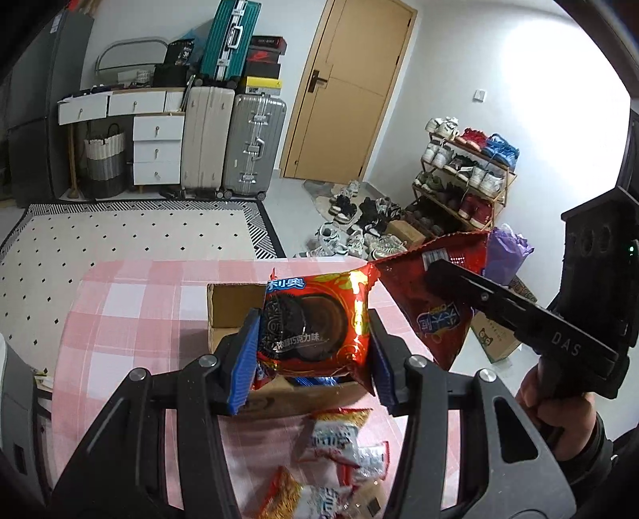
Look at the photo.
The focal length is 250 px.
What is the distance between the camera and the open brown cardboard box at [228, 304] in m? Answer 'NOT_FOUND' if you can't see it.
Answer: 0.39 m.
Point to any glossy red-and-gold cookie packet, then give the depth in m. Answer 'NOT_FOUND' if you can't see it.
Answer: [316, 327], 0.10 m
